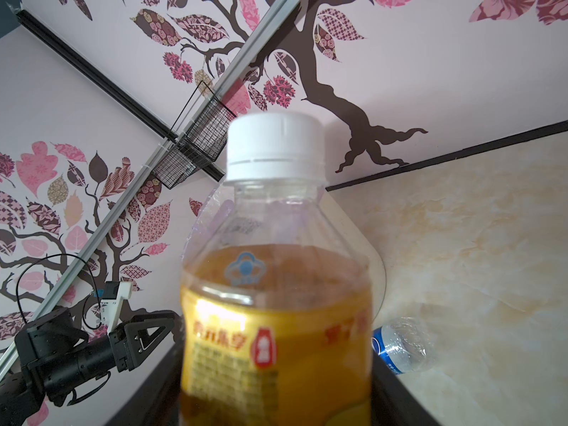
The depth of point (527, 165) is 40.0 centimetres.
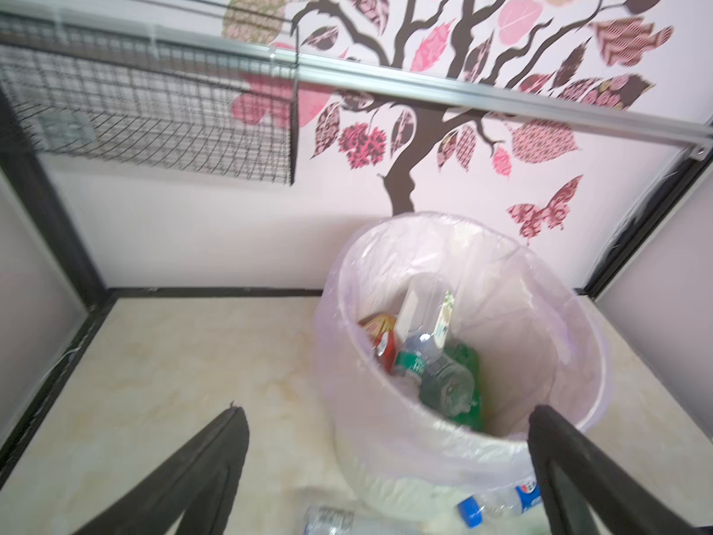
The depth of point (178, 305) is 61.3 centimetres.
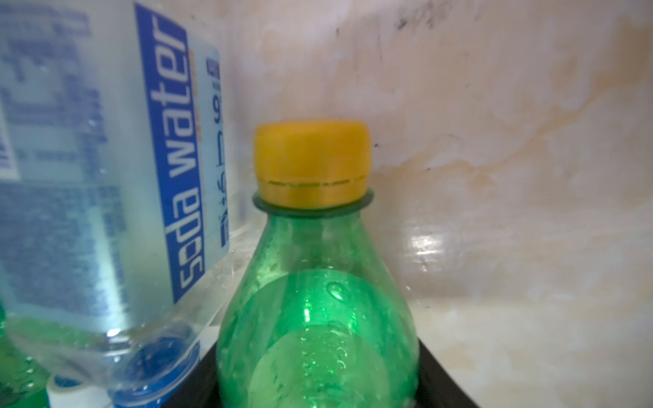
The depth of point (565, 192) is 8.7 centimetres.
